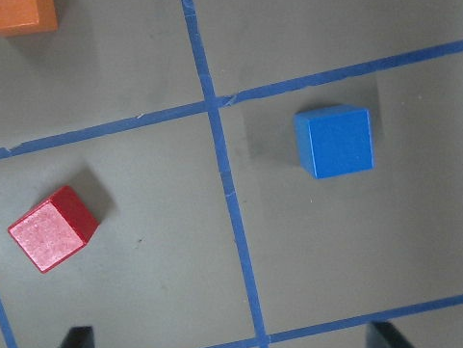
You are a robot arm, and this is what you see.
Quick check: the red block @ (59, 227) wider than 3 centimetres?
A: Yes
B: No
A
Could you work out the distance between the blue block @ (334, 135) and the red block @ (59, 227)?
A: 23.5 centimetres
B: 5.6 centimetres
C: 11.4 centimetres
A
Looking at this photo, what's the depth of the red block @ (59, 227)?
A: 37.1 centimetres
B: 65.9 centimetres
A
